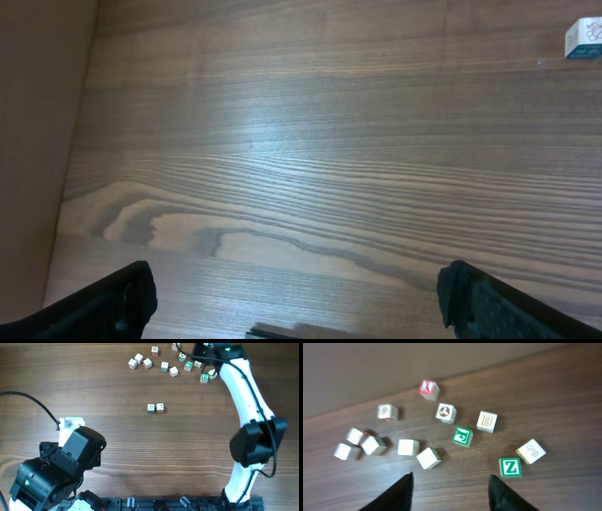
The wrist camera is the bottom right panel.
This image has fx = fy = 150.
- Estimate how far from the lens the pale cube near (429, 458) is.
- 285 mm
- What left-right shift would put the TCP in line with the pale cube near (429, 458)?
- left: 43 mm
